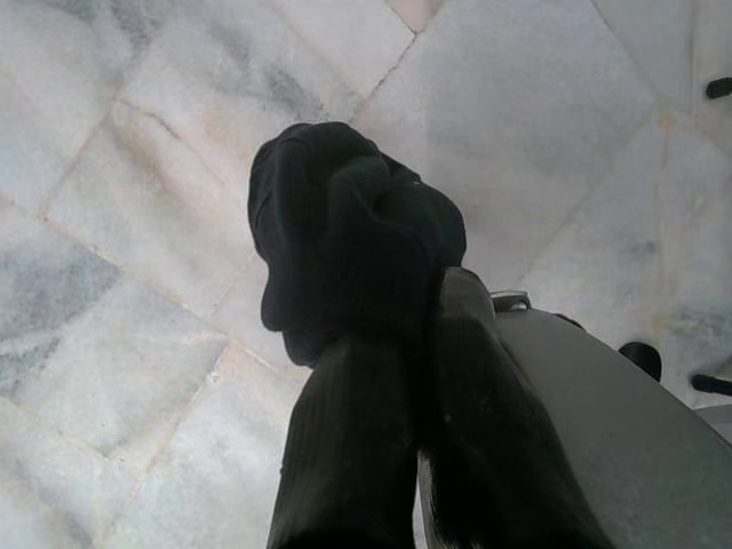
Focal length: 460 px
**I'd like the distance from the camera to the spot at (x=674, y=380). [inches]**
The depth is 25 in.

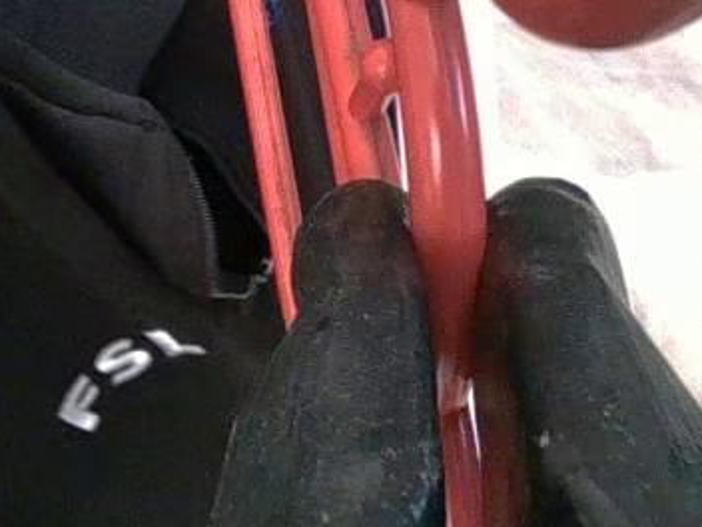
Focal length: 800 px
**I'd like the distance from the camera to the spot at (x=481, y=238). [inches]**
The depth is 3 in.

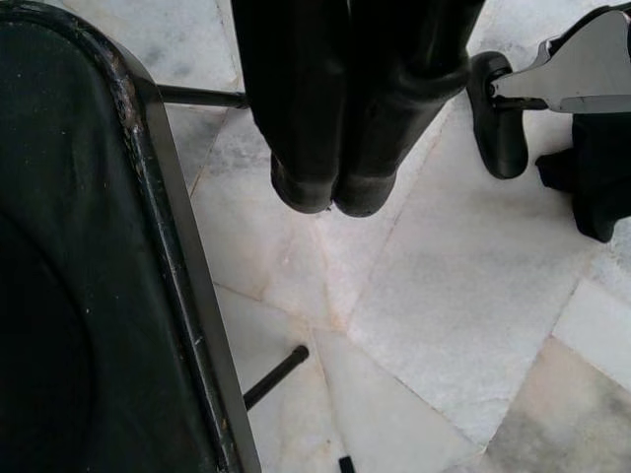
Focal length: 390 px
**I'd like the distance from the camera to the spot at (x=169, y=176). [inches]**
The depth is 10 in.

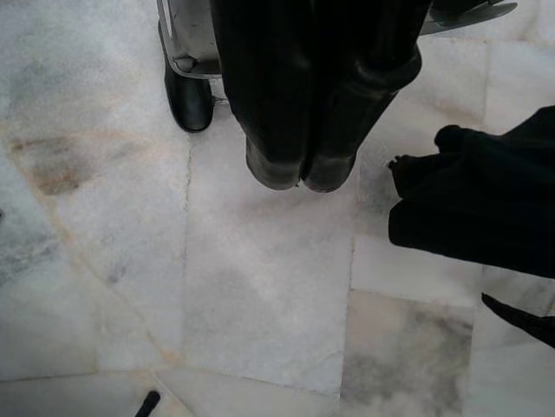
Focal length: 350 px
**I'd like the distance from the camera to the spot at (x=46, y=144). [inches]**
The depth is 22 in.

